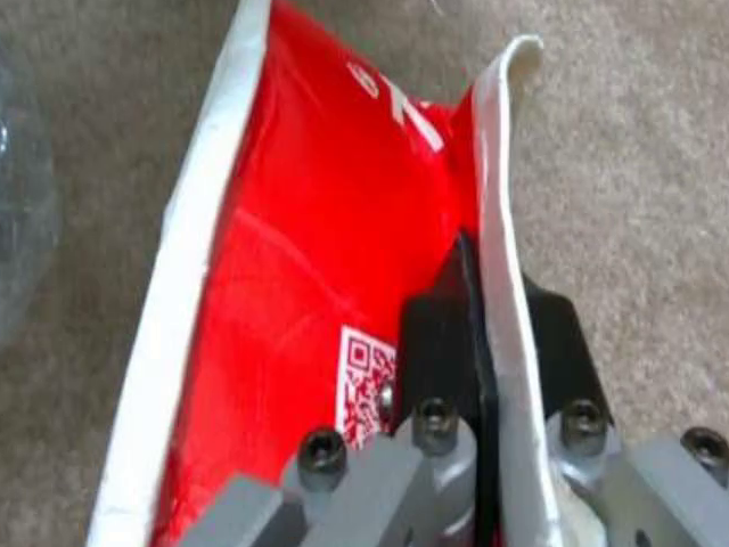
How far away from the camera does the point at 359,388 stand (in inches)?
5.07

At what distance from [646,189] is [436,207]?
0.116 meters

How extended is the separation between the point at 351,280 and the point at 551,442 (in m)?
0.063

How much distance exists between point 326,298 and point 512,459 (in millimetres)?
57

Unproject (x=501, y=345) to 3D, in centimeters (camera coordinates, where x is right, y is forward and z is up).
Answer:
(2.8, 11.0, -1.1)

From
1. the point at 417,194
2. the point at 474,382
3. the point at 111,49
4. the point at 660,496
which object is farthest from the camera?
the point at 111,49

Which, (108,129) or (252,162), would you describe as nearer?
(252,162)

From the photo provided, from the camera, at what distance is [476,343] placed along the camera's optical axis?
113 millimetres

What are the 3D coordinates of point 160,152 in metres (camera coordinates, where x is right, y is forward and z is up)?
(-0.060, 0.175, 0.027)

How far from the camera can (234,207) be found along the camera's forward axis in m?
0.136

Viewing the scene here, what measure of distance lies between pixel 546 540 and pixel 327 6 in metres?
0.191

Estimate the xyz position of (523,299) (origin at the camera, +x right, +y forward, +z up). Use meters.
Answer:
(0.033, 0.112, -0.004)

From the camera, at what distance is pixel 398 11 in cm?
24.0

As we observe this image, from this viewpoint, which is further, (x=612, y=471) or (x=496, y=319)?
(x=496, y=319)

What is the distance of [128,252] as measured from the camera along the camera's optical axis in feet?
0.514

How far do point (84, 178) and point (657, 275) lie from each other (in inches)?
7.53

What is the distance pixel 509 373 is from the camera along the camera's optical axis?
10.4cm

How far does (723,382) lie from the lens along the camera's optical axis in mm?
179

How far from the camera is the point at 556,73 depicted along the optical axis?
0.816 ft

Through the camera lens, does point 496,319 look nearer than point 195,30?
Yes

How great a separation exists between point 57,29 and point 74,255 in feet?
0.231

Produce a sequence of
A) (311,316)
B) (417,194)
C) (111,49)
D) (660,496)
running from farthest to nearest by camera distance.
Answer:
1. (111,49)
2. (417,194)
3. (311,316)
4. (660,496)

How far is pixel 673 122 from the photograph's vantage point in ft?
0.829
